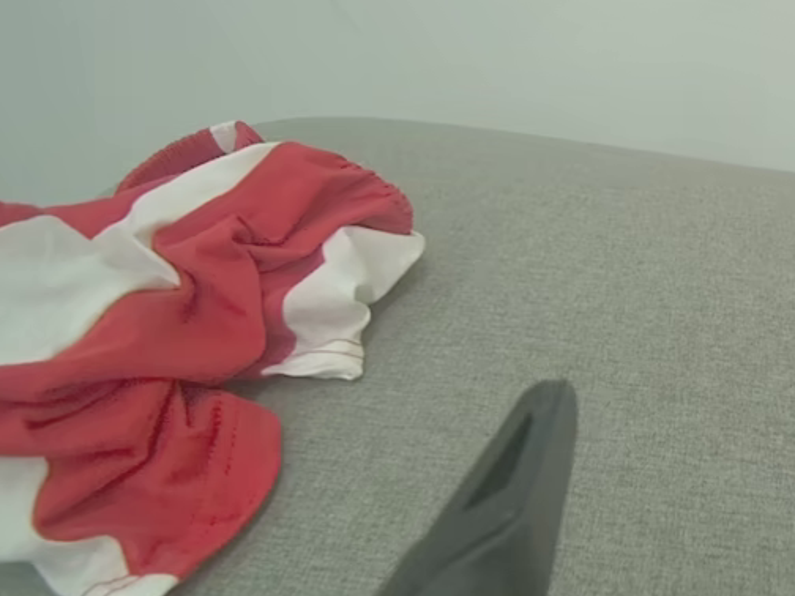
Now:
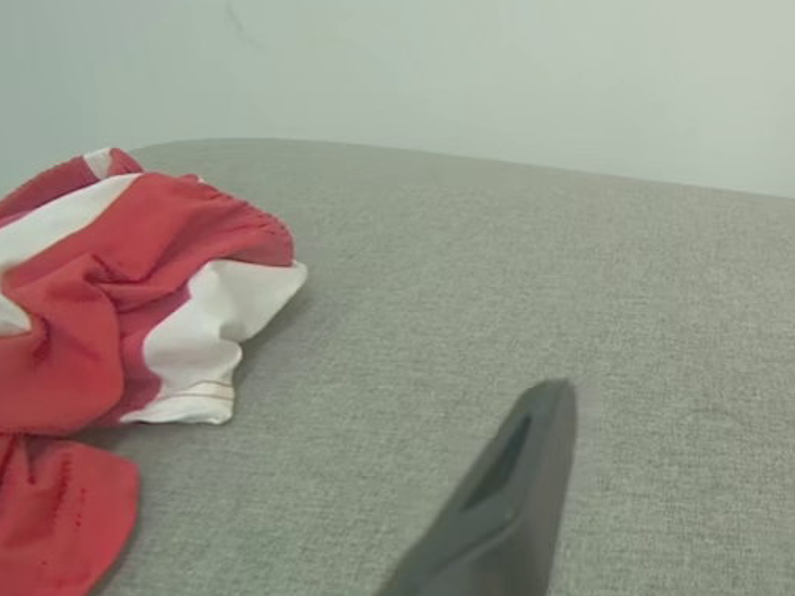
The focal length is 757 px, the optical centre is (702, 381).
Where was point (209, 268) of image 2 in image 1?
[341, 233]
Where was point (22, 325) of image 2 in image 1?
[173, 281]
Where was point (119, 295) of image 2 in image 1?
[260, 256]
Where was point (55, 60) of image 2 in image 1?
[162, 41]
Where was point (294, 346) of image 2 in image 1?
[414, 310]
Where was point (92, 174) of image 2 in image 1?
[219, 145]
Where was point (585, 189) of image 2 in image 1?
[676, 171]
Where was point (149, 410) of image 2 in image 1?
[287, 364]
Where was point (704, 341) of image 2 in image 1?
out of view
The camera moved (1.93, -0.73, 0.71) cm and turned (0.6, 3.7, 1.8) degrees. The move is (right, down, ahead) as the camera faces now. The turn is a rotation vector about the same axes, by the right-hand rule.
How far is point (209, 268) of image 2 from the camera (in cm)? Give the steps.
Match in image 1: (341, 233)
Lens distortion: too large to triangulate
Estimated depth ≈ 24.7 cm
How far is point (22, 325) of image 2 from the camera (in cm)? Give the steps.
Match in image 1: (173, 281)
Lens distortion: too large to triangulate
Estimated depth ≈ 21.5 cm
